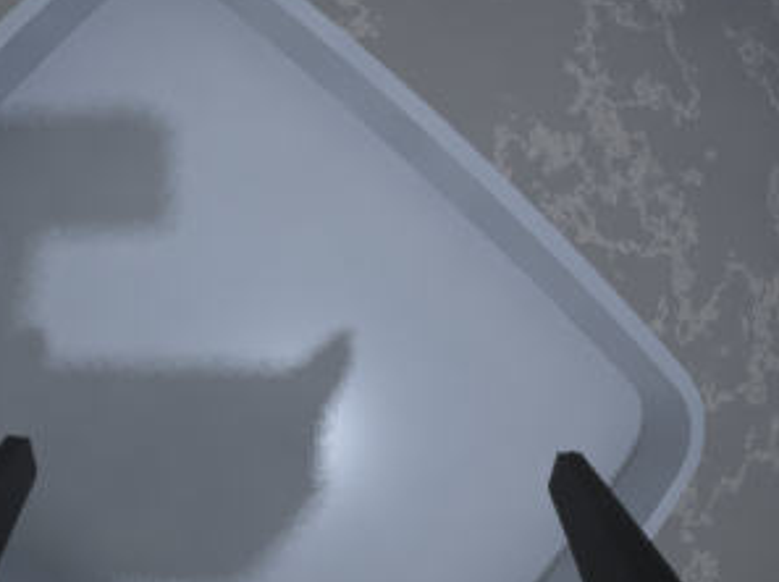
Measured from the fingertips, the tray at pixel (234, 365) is 3.9 inches away.
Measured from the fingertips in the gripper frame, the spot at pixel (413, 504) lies 1.5 inches to the right, 3.1 inches down and 3.1 inches forward.
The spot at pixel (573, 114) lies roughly 7.4 inches from the fingertips.
